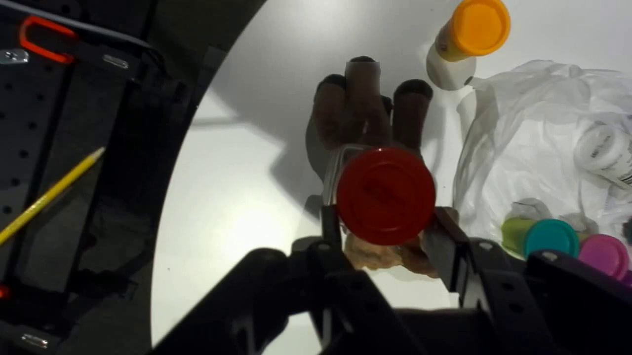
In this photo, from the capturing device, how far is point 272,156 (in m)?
0.357

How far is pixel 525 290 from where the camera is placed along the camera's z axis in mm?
95

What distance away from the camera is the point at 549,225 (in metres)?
0.328

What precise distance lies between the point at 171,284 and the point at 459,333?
0.334 meters

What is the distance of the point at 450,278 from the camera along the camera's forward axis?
13.7cm

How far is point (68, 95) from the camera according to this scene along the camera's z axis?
12.53 inches

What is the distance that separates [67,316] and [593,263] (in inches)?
19.49

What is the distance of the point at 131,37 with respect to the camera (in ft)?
1.026

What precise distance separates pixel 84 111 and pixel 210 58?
0.769 metres

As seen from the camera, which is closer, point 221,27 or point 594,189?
point 594,189

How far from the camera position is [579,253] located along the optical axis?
332 mm

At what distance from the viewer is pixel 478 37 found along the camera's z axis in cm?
31.0

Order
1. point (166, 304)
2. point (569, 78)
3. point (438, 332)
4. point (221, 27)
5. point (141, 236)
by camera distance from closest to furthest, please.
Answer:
point (438, 332)
point (569, 78)
point (166, 304)
point (221, 27)
point (141, 236)

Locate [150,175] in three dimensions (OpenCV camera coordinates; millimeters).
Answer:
(-522, -12, 1132)

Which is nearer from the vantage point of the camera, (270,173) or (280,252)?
(280,252)

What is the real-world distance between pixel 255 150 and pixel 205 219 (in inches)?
3.32

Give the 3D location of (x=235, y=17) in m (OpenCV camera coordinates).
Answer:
(-0.239, -0.472, 1.056)

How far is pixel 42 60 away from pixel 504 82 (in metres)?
0.403

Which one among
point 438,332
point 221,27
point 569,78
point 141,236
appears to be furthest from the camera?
point 141,236

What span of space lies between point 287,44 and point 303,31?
2.0cm

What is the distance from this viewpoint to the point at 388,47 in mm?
356

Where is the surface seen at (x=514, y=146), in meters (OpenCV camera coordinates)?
(0.201, -0.034, 0.371)

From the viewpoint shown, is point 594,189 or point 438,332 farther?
point 594,189
